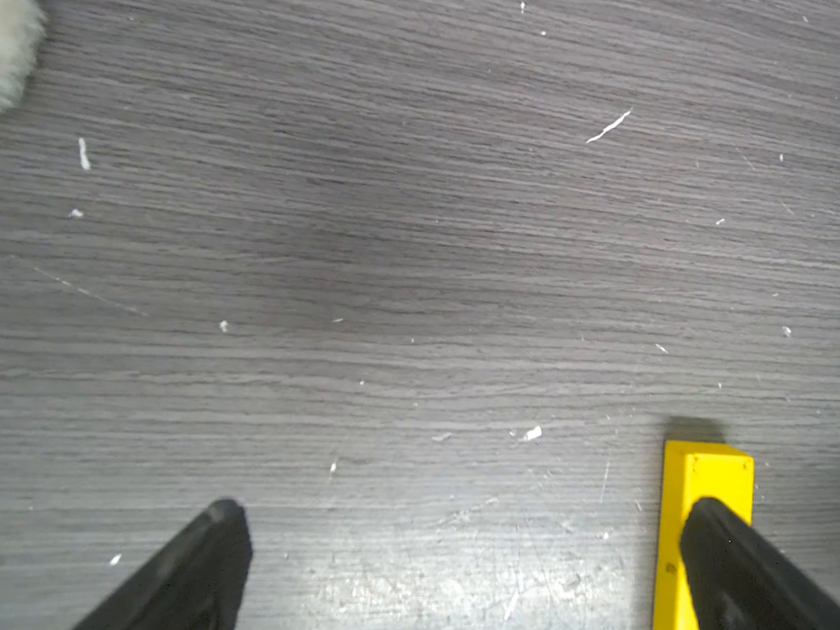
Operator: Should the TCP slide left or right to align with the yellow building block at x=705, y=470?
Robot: right
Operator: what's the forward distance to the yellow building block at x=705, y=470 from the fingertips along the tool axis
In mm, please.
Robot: 65 mm
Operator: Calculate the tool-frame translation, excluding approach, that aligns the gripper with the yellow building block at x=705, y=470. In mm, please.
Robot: right: 93 mm, then down: 60 mm
